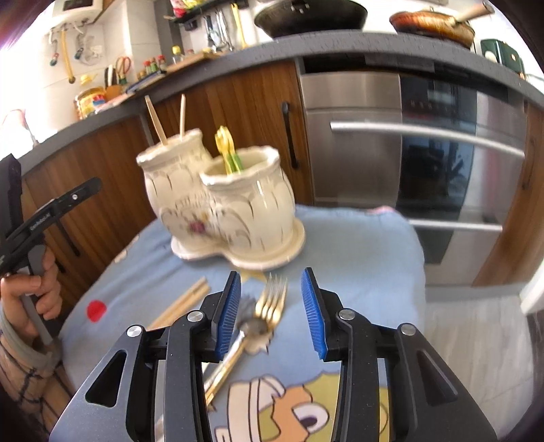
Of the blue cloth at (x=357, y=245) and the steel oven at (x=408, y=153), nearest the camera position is the blue cloth.
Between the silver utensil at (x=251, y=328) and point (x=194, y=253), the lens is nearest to the silver utensil at (x=251, y=328).
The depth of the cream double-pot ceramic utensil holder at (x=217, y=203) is 0.18 m.
